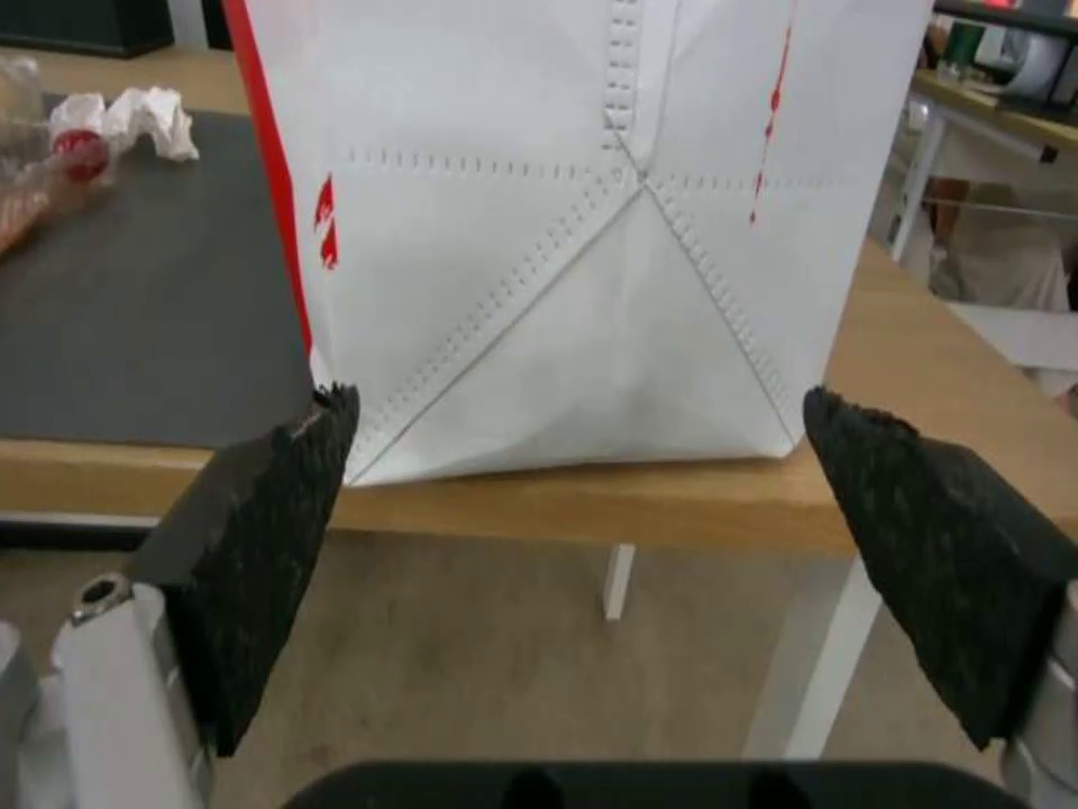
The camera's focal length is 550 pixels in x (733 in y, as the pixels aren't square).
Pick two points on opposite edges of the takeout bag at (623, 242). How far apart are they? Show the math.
Actual span ~ 22.4 cm
Edges: (284, 242), (861, 242)
Span in the image = 861 - 284 = 577 px
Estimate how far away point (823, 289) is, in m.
0.217
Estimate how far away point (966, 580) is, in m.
0.083
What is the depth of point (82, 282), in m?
0.303
